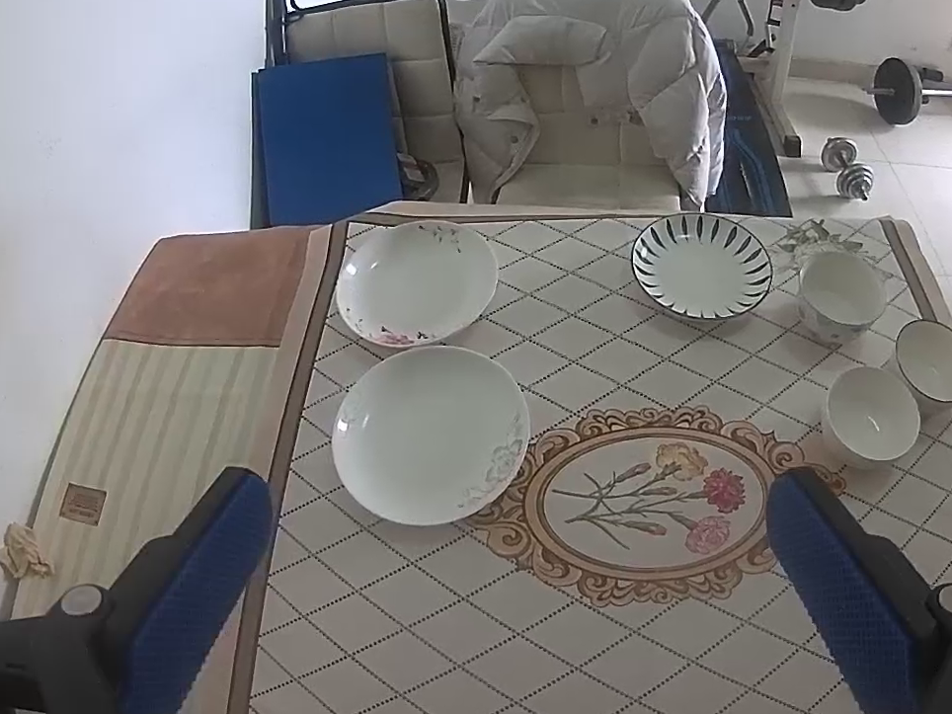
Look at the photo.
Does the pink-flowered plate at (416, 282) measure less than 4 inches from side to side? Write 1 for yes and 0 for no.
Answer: 0
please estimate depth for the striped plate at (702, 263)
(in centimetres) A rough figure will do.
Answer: 76
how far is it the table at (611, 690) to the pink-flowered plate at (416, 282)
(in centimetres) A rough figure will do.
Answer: 54
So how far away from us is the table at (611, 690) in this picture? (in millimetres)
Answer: 450
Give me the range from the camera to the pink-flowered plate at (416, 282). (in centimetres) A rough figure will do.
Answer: 78
